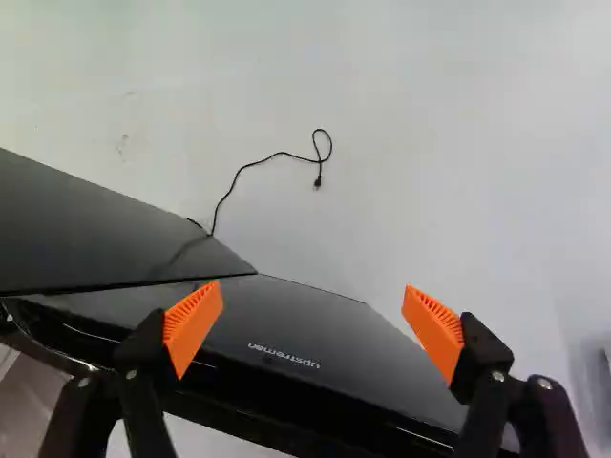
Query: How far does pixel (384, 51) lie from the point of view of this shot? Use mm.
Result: 1101 millimetres
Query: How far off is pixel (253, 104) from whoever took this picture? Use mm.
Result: 1092 millimetres
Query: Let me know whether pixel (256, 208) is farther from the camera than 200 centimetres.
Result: no
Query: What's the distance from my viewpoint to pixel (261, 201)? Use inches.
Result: 40.5 inches
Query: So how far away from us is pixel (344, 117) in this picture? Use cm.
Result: 106.0 centimetres
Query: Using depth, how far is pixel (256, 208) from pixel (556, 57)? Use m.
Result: 1.651 metres
